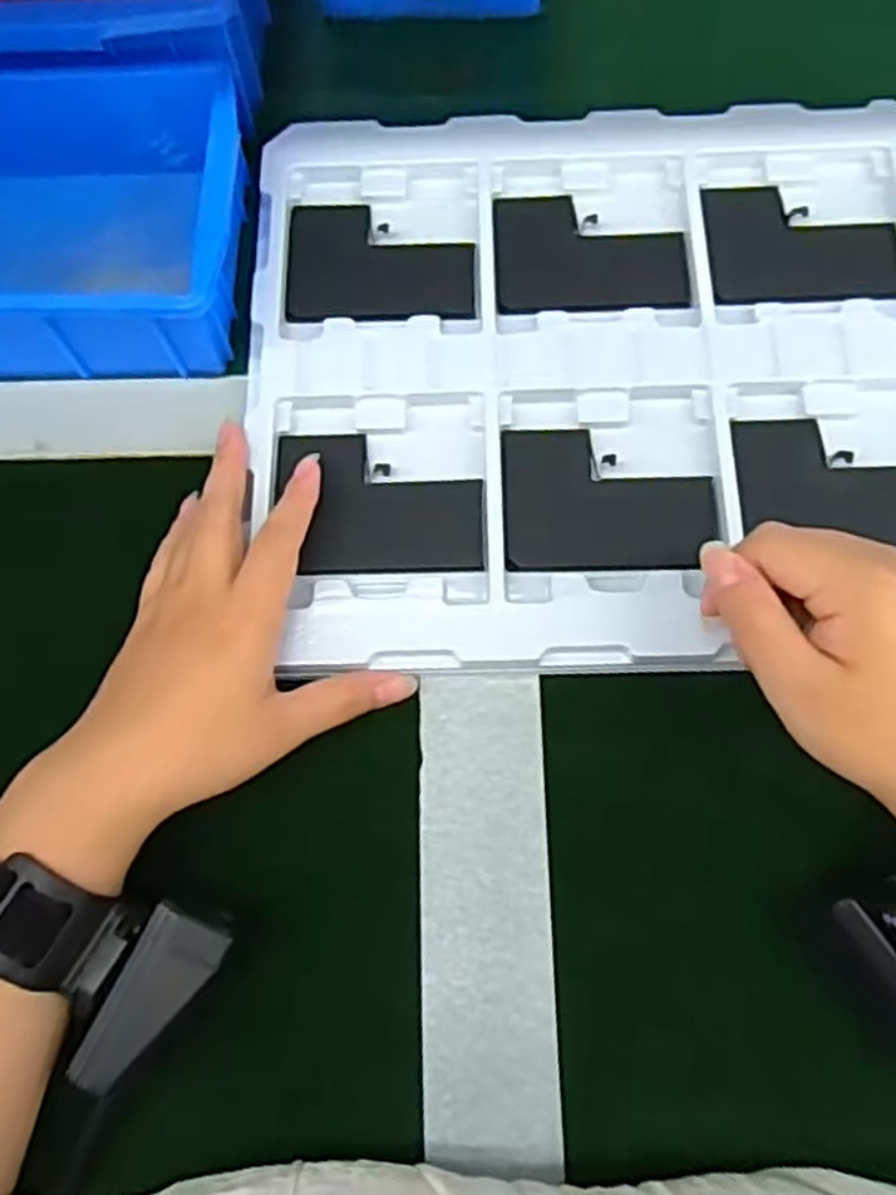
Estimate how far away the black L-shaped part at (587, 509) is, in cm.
38.6
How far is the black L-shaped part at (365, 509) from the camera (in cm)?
39.2
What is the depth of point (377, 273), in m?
0.425
